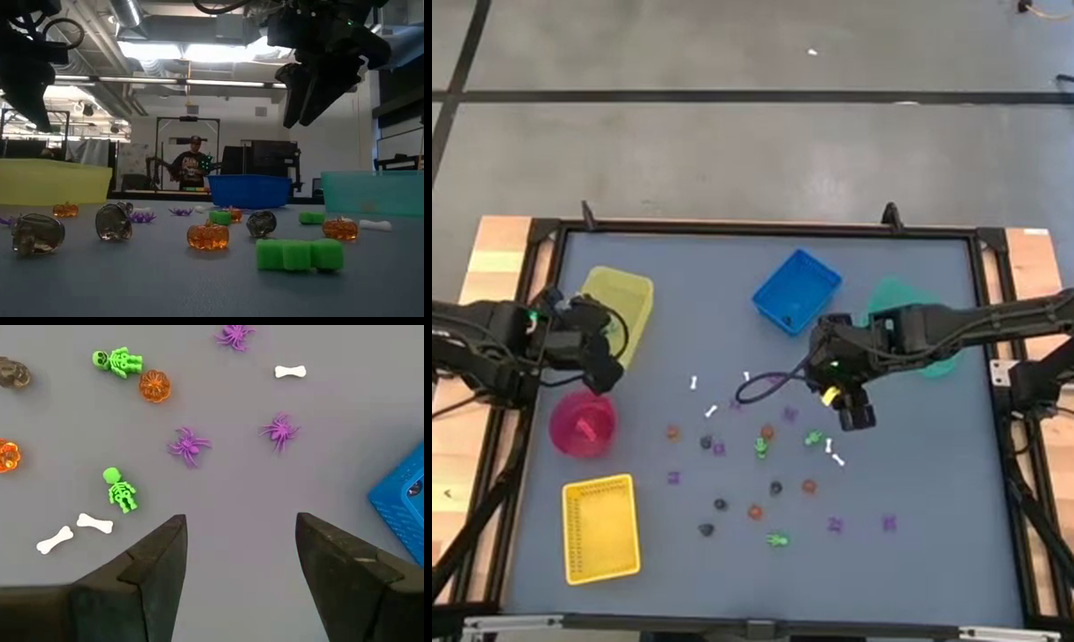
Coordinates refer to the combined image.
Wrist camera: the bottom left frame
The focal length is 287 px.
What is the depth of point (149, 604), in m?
0.064
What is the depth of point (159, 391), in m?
0.215
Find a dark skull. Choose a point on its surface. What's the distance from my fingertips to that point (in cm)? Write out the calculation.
Where the fingertips would meet: pixel (241, 533), depth: about 10.9 cm
Dark skull: pixel (10, 371), depth: about 19.4 cm
Ahead = object depth - fingertip depth = 19.4 - 10.9 = 8.5 cm
Right of the fingertips: about -15.0 cm
Down from the fingertips: about -9.6 cm
Total distance = sqrt(ahead^2 + right^2 + down^2) = sqrt(8.5^2 + (-15.0)^2 + (-9.6)^2) = 19.7 cm
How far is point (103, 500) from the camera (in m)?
0.211
